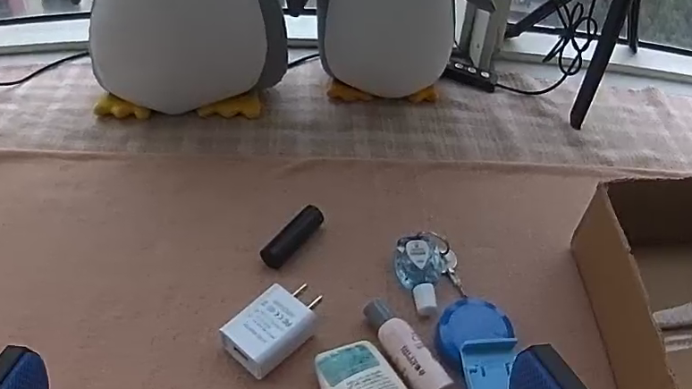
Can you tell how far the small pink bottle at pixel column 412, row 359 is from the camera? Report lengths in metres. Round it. 0.29 m
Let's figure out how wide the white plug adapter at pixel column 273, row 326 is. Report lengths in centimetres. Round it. 5 cm
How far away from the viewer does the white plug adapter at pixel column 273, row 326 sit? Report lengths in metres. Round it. 0.30 m
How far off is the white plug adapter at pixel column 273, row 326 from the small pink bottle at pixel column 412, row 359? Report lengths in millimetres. 80 mm
